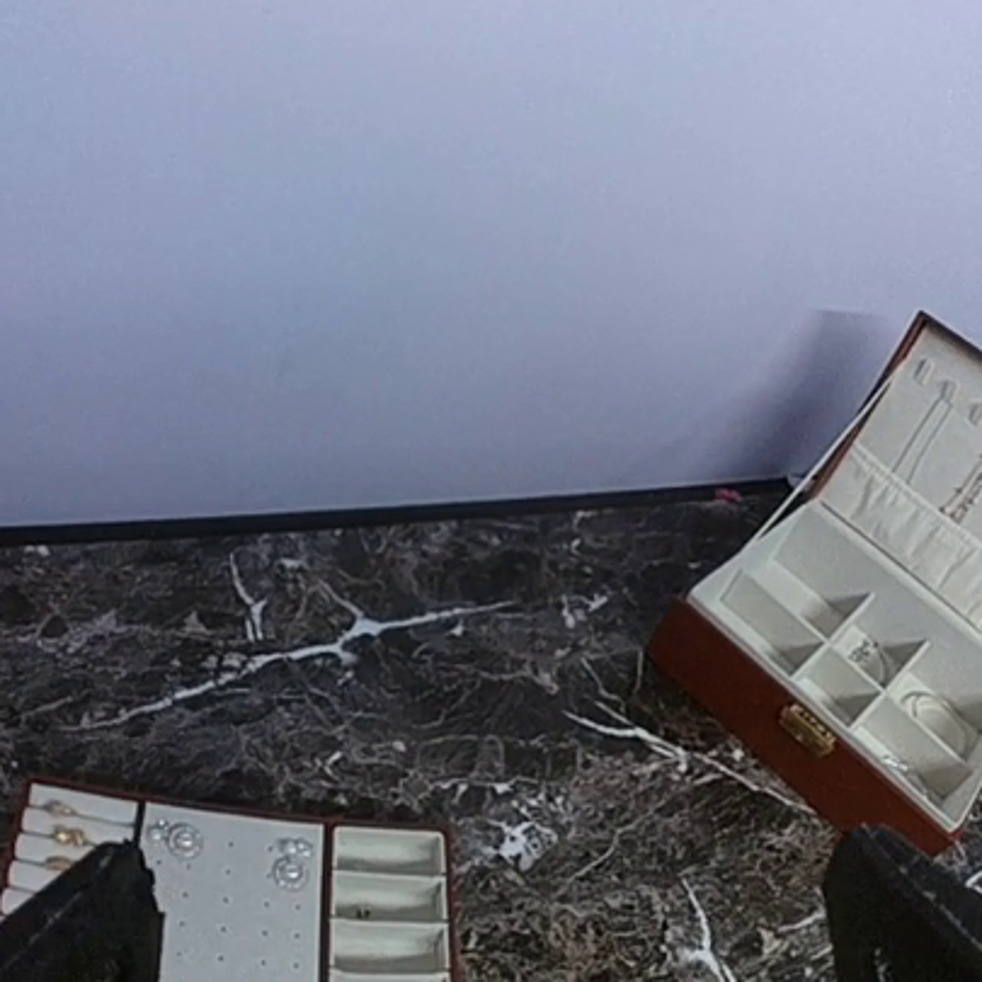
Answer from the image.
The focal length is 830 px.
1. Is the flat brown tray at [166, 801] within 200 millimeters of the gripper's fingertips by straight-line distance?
no
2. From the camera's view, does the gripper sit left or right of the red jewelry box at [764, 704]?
left
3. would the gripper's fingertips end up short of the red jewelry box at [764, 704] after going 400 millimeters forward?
no
